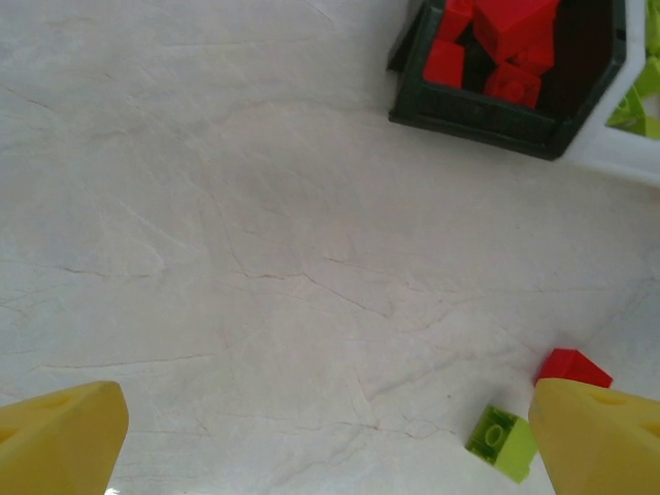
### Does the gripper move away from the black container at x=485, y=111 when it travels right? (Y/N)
N

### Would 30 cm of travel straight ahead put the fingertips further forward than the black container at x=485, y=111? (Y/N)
Y

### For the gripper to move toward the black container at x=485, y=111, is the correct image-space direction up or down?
Up

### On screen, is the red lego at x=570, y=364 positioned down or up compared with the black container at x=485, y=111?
Down

